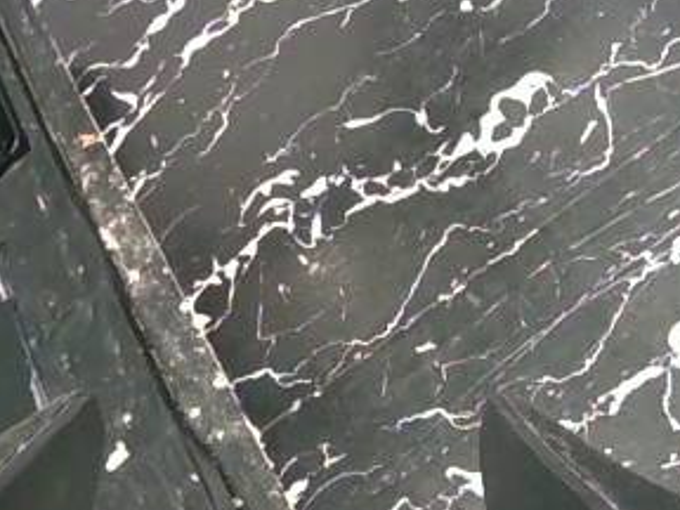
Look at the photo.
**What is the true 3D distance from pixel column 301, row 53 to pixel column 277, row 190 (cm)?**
roughly 7.4cm

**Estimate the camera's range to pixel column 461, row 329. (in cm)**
roughly 39.7cm

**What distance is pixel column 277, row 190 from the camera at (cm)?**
roughly 46.0cm

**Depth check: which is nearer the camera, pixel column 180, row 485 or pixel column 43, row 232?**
pixel column 180, row 485

